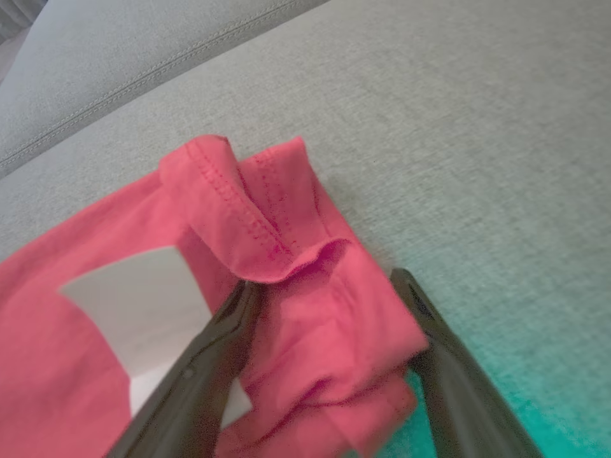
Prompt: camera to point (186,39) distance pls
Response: In this image, the depth of point (186,39) is roughly 377 mm.

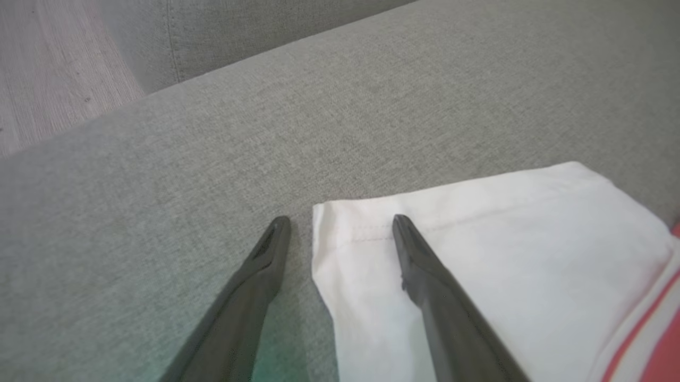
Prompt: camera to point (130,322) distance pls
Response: In this image, the depth of point (130,322) is roughly 86 mm.

